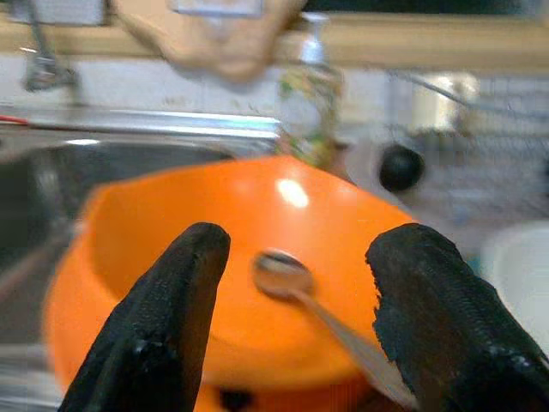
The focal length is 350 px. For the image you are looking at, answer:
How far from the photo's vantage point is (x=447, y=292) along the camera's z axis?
0.07 metres

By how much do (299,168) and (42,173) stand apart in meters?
0.44

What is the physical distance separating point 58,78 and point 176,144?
0.780ft

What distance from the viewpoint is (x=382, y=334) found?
92 mm

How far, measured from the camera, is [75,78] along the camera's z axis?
1.970 feet

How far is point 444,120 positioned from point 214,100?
358 mm

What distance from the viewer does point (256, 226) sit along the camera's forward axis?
27.8cm

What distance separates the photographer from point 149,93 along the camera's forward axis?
593mm

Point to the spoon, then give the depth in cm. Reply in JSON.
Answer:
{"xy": [284, 277], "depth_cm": 24.4}

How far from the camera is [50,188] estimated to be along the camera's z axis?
53.3 cm

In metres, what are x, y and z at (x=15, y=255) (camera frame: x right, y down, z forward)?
(-0.369, 0.073, 0.491)

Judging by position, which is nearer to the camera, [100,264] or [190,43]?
[100,264]

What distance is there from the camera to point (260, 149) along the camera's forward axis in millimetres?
509

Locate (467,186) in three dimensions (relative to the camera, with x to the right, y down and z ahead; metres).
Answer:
(0.208, -0.018, 0.370)

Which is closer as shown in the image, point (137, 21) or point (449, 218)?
point (449, 218)

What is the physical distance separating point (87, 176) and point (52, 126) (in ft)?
0.44

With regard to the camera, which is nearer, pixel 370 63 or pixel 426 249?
pixel 426 249

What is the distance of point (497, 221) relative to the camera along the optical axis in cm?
32.6
